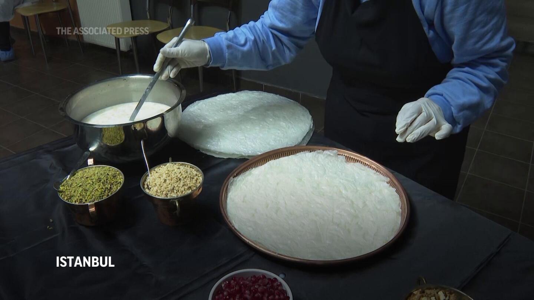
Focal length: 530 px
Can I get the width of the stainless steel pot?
264 millimeters.
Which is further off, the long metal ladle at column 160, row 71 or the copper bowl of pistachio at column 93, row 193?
The long metal ladle.
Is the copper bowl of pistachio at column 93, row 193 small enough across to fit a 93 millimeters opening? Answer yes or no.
No.
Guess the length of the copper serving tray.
423 millimeters.
